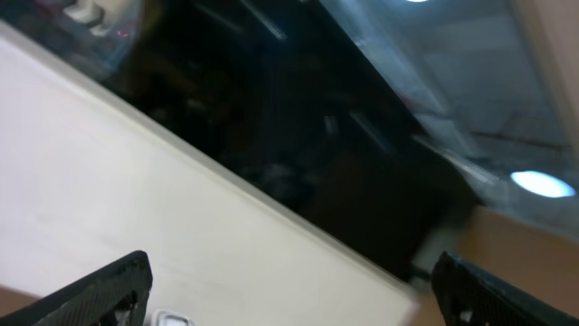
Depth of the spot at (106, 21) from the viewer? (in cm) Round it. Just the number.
72
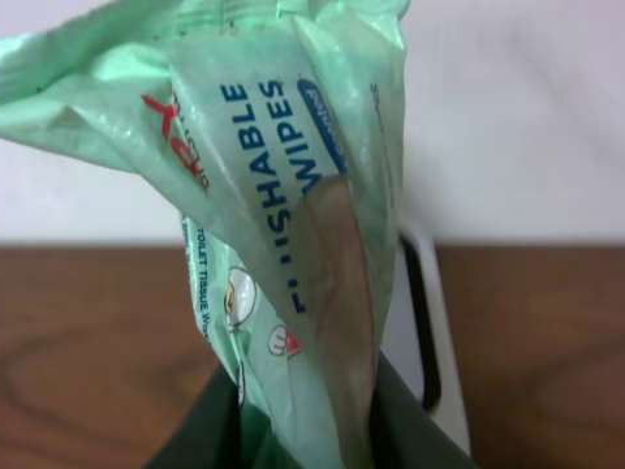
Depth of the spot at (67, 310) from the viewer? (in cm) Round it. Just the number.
29
